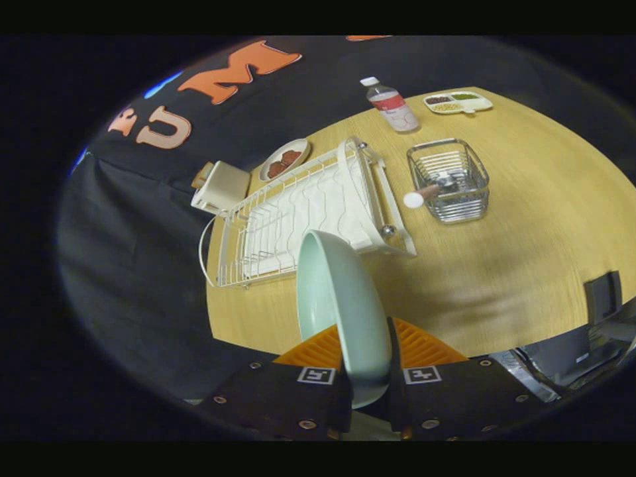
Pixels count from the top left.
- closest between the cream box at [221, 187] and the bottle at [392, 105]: the bottle
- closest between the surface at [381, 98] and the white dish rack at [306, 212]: the surface at [381, 98]
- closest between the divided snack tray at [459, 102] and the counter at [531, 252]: the counter
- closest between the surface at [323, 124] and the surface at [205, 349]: the surface at [323, 124]
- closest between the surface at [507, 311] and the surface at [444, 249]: the surface at [507, 311]
